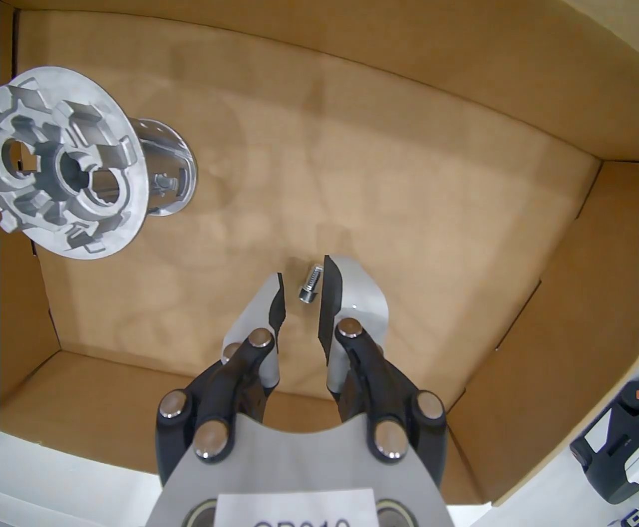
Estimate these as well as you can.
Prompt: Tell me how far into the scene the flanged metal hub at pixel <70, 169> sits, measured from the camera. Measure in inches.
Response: 2.8

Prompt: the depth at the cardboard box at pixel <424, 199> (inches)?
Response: 5.1

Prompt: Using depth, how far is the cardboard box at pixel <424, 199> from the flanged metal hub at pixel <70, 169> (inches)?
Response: 5.9

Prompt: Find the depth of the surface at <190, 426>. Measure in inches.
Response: 2.5

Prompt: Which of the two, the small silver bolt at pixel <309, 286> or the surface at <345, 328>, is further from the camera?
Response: small silver bolt at pixel <309, 286>

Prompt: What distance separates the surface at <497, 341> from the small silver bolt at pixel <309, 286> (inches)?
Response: 5.6

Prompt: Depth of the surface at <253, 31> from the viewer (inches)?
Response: 3.5

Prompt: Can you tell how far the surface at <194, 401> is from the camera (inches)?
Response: 2.8

